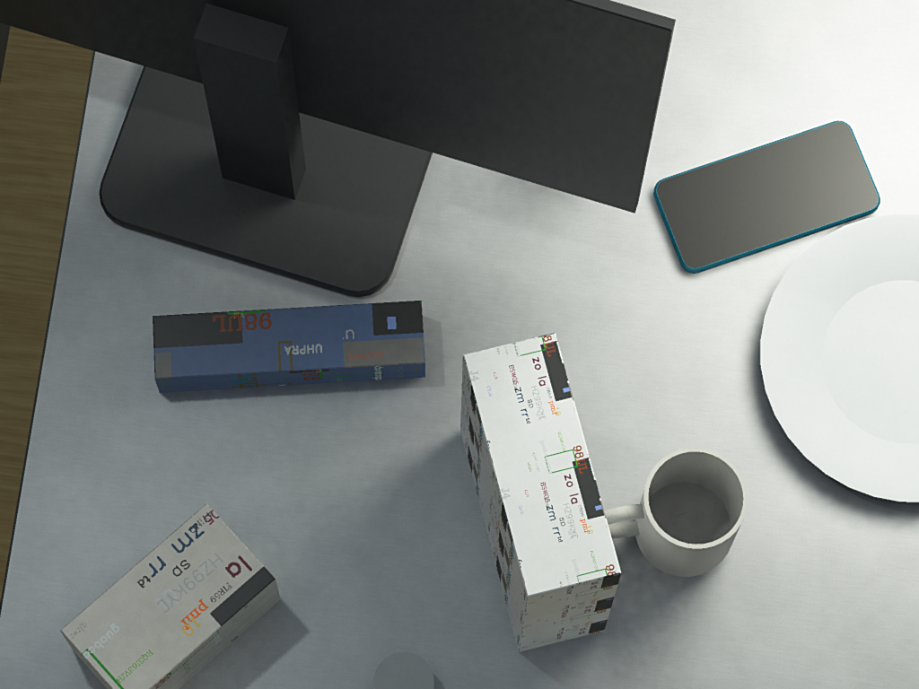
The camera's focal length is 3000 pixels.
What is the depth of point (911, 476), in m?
2.100
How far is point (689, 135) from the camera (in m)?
2.182
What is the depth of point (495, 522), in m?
1.996
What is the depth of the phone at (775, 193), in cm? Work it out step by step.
Actual span ≈ 15.3 cm
Edges: (667, 230), (865, 163)
Apparent span = √((865 − 667)² + (230 − 163)²) = 209 px
Depth = focal length × actual span / apparent span = 3000 × 15.3 / 209 = 219.6 cm
